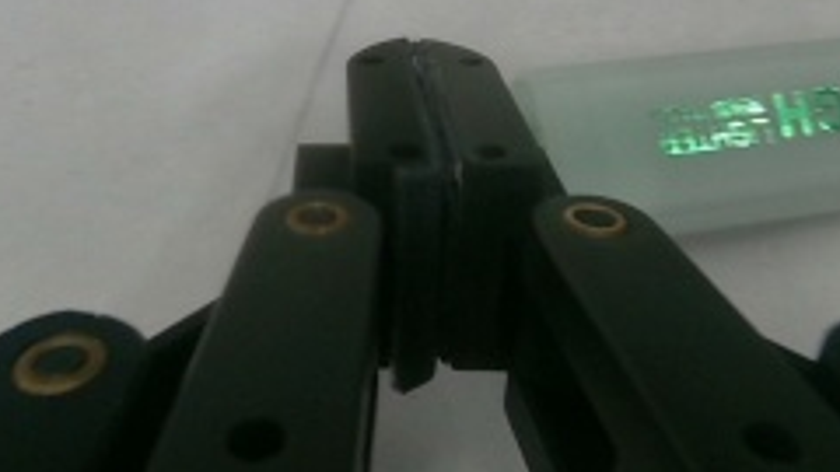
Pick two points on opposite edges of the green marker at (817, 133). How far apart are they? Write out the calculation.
Actual span ≈ 2.5 cm
Endpoints: (808, 42), (826, 212)
Span in pixels = √((826 - 808)² + (212 - 42)²) = 171 px
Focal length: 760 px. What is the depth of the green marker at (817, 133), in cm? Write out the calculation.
Distance from the camera = focal length × actual span / span in pixels = 760 × 2.5 / 171 = 11.1 cm
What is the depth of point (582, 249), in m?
0.076
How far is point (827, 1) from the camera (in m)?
0.123
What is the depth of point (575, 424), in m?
0.074
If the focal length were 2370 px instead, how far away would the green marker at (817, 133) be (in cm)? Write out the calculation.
Distance from the camera = focal length × actual span / span in pixels = 2370 × 2.5 / 171 = 34.6 cm
